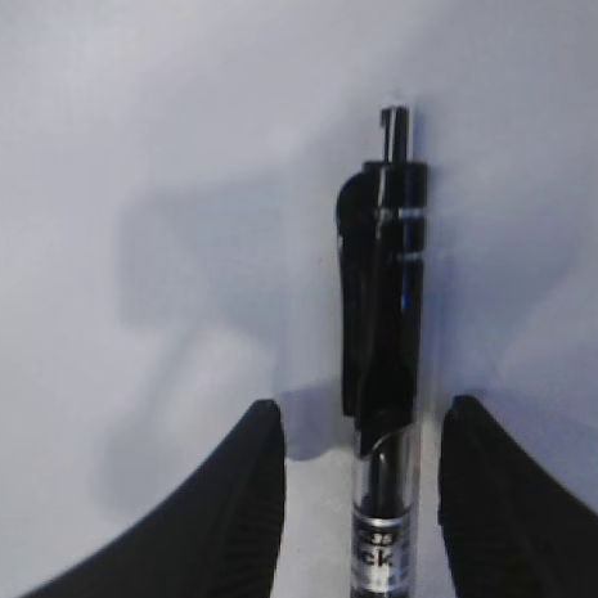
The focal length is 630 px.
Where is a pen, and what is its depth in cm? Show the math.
Location: (380, 208)
Edge pixels: (343, 360), (417, 363)
Size in pixels = sqrt((417 - 343)**2 + (363 - 360)**2) = 74 px
Real size ~ 1.4 cm
Depth = focal length * real size / size in pixels = 630 * 1.4 / 74 = 11.9 cm
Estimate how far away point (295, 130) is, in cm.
11.7
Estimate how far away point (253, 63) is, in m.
0.116
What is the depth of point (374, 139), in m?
0.115
